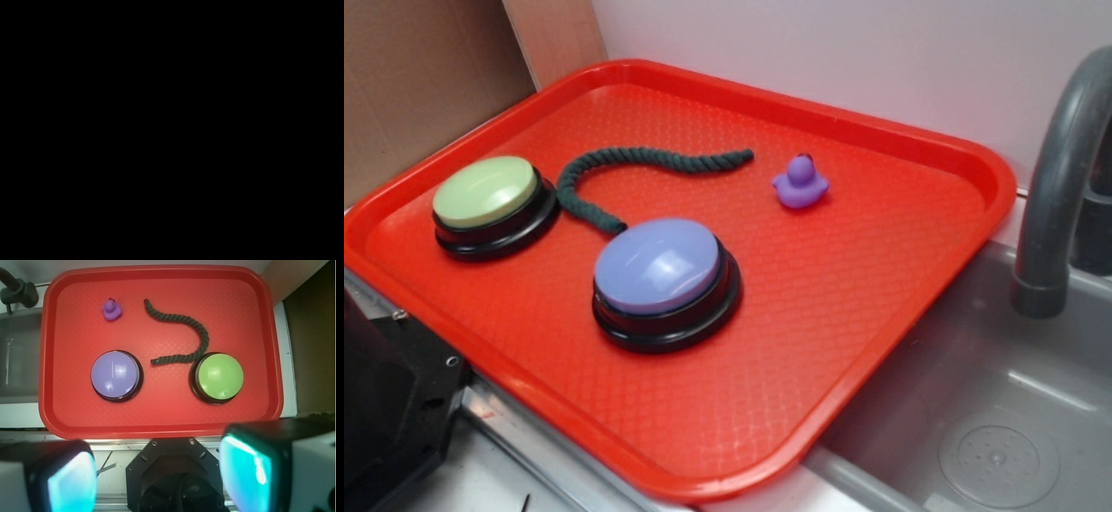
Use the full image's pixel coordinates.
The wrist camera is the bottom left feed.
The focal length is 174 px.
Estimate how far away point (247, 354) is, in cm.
29.8
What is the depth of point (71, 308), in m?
0.300
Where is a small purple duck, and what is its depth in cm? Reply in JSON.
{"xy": [111, 310], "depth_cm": 28.1}
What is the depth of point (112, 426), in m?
0.286
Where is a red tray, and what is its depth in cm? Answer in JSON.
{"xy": [157, 418], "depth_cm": 28.8}
